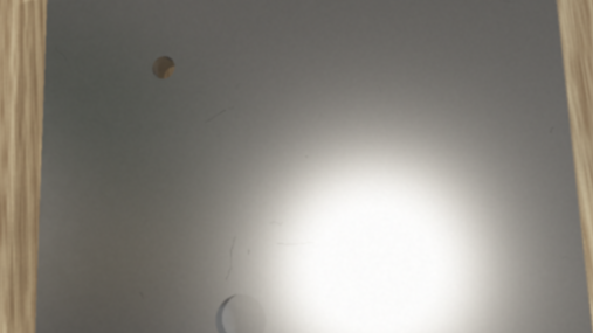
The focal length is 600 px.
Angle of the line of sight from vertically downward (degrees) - 12°
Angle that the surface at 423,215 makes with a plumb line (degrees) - 90°
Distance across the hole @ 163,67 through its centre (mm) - 6 millimeters
